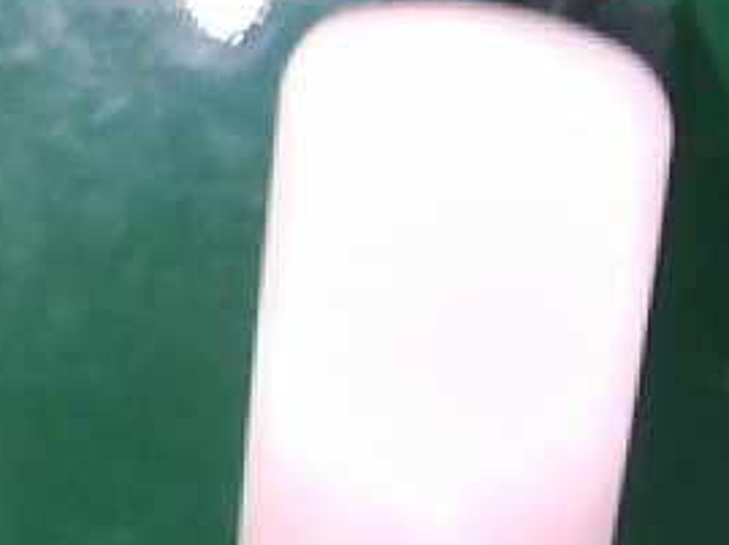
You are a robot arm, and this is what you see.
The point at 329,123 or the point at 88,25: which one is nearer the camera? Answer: The point at 329,123.
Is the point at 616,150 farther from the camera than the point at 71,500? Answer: No.
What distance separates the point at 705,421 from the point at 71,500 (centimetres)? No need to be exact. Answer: About 9 centimeters.
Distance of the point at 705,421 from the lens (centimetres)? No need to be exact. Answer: About 19 centimeters.
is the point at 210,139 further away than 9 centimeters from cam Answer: Yes.
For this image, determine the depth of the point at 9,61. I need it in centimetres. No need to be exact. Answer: About 19 centimeters.
